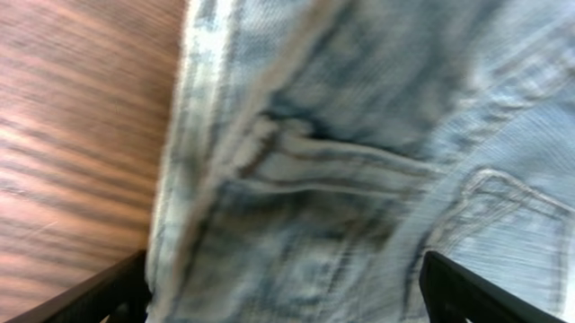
Question: Where does the denim sit relative to the end effector, in its frame, along all three axes?
(A) left by 30 millimeters, down by 32 millimeters, forward by 24 millimeters
(B) right by 30 millimeters, down by 32 millimeters, forward by 24 millimeters
(C) right by 30 millimeters, up by 32 millimeters, forward by 24 millimeters
(D) left by 30 millimeters, up by 32 millimeters, forward by 24 millimeters
Answer: C

